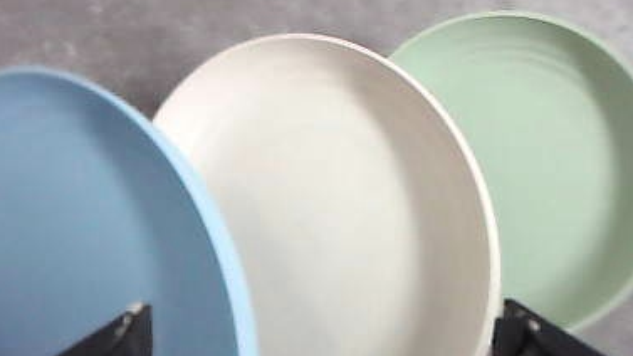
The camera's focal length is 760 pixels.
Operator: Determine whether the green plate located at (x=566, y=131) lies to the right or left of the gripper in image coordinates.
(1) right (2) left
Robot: 1
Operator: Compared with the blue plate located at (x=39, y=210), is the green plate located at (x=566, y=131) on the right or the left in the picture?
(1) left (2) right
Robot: 2
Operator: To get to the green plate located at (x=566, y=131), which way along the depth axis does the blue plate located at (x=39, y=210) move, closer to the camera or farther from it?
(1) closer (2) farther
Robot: 2
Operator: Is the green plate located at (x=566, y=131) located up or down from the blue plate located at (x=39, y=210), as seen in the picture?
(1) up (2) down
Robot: 1
